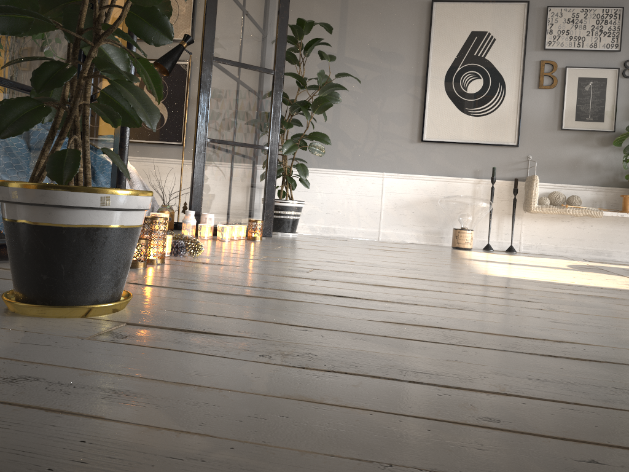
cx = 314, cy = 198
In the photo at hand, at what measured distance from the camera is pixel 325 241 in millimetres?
4107

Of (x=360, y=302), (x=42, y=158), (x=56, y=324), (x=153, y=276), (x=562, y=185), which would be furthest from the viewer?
(x=562, y=185)

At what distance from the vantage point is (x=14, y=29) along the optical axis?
1440 millimetres

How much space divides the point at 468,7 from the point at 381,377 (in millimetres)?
4376

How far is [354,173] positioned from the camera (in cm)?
483

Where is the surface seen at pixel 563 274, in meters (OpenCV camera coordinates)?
(1.38, 0.42, 3.01)

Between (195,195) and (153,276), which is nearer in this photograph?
(153,276)

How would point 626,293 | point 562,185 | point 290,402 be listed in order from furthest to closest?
point 562,185 → point 626,293 → point 290,402

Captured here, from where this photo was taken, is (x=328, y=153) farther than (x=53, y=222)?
Yes

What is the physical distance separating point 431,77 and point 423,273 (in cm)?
262

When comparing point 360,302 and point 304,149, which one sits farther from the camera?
point 304,149

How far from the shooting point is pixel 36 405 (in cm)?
73

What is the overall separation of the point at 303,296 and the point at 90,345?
80cm

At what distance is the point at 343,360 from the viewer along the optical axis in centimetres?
103

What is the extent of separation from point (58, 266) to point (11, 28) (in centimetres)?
69

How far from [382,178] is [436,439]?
13.6 feet

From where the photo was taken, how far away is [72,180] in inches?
55.2

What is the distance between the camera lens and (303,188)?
4928mm

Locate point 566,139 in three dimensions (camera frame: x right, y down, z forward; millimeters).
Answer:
(2107, -498, 4541)

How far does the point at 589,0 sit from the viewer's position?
4529mm

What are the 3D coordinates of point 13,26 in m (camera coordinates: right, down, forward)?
(-0.80, -0.46, 1.44)

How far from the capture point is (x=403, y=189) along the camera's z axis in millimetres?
4771

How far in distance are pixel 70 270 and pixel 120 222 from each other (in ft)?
0.49
